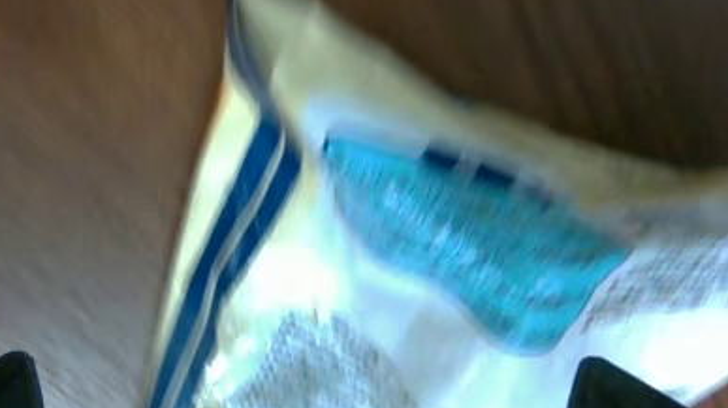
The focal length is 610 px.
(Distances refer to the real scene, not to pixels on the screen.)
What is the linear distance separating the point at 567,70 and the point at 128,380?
0.499 feet

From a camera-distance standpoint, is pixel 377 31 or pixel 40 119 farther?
pixel 377 31

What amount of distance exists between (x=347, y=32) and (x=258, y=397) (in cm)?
10.4

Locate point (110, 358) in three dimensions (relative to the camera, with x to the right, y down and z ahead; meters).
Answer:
(-0.066, 0.040, 0.154)

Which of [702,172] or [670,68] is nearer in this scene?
[670,68]

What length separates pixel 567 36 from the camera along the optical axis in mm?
181

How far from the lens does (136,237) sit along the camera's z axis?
14.6 cm

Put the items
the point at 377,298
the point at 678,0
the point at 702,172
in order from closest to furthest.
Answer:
the point at 377,298, the point at 678,0, the point at 702,172

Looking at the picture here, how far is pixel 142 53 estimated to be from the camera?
0.131 meters

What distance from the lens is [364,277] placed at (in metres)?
0.165

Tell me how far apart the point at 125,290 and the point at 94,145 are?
3.8 centimetres

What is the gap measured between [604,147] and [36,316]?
17.3 cm

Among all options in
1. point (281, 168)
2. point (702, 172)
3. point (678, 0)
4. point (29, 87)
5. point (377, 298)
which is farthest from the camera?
point (702, 172)

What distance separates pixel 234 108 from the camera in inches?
5.66

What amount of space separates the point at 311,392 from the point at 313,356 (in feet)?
0.043

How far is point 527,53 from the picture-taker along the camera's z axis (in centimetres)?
17.7

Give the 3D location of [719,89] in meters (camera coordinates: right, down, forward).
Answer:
(0.120, -0.039, 0.216)

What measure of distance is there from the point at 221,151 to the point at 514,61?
8.7 cm

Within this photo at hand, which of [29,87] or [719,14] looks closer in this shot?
[29,87]

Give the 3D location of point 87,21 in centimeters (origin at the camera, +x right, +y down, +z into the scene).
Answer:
(-6.0, -3.9, 12.4)

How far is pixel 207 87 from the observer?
141mm

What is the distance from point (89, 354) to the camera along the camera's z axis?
5.96 inches

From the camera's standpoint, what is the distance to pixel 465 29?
165 millimetres
